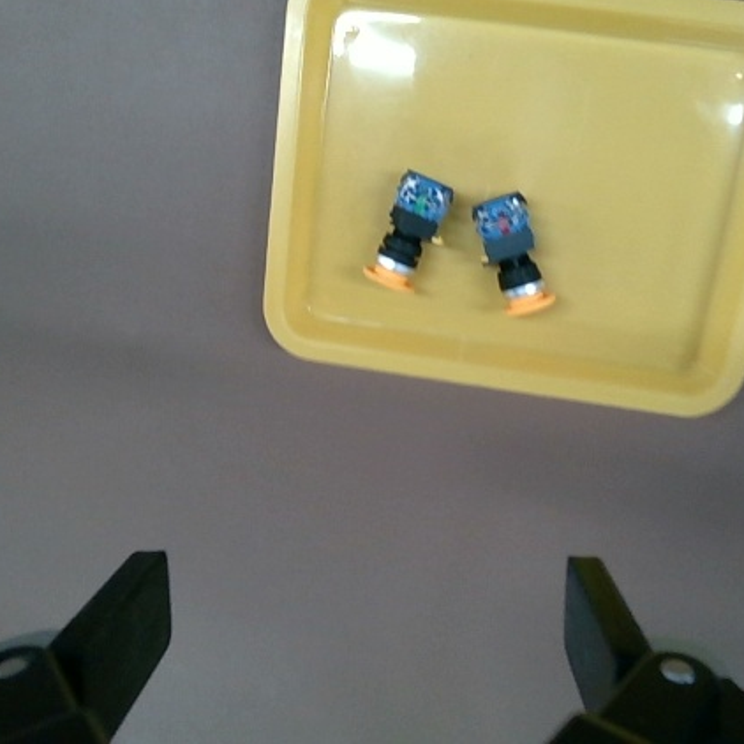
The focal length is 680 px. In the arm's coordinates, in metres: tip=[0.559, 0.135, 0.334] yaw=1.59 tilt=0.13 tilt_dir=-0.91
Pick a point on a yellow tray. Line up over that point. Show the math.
Yellow tray: pixel (644, 113)
Spot straight below the gripper: (448, 315)
Gap right in the picture ≈ 0.131 m
Gap up in the picture ≈ 0.139 m
Picture right, in the arm's axes = (cos(yaw), sin(yaw)) = (cos(1.59), sin(1.59)) = (-0.019, 1.000)
Picture up, in the arm's axes = (-sin(yaw), cos(yaw)) = (-1.000, -0.019)
Move = gap right × picture right + gap up × picture up = 0.131 × (-0.019, 1.000) + 0.139 × (-1.000, -0.019) = (-0.141, 0.128) m
New position = tip + move = (0.559, 0.135) + (-0.141, 0.128) = (0.418, 0.263) m
Distance to move = √((-0.141)² + 0.128²) = 0.190 m
Lined up before moving (within 0.02 m)? 0.190 ≥ 0.02, so no
